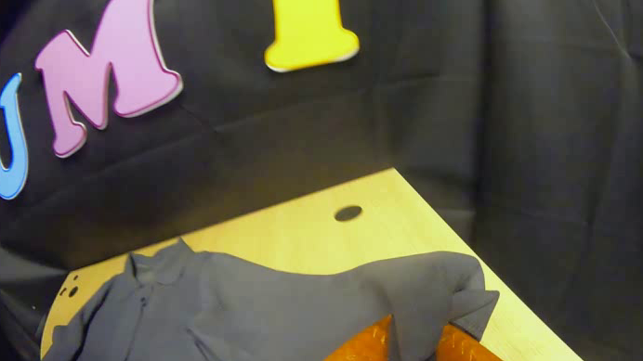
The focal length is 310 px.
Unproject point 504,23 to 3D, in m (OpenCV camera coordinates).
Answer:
(0.300, -0.333, 0.392)

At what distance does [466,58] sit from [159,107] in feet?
1.909

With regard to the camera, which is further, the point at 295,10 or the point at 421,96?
the point at 421,96

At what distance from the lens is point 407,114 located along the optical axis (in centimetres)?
56.8

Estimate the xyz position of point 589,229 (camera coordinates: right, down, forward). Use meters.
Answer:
(0.468, 0.099, 0.365)

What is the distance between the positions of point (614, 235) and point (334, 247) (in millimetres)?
488

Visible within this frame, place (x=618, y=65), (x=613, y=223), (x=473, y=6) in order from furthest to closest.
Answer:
(x=473, y=6) → (x=613, y=223) → (x=618, y=65)

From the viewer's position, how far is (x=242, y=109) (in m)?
0.515

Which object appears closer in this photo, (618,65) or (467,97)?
(618,65)

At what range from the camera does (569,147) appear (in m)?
0.369

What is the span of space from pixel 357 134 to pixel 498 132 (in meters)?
0.282

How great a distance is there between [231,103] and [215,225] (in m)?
0.323

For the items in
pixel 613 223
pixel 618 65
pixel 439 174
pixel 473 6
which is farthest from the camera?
pixel 439 174

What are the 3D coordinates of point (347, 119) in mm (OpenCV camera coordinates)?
(45, -133, 562)

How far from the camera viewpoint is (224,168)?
1.909 ft

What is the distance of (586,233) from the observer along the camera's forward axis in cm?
37.2

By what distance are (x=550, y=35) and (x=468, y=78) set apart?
194mm

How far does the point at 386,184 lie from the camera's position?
0.580 meters

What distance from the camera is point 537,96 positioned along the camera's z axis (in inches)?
15.50

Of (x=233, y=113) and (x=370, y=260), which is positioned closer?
(x=370, y=260)

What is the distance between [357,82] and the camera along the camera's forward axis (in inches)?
20.44

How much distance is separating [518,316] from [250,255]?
41.6cm

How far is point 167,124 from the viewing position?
49.8 centimetres
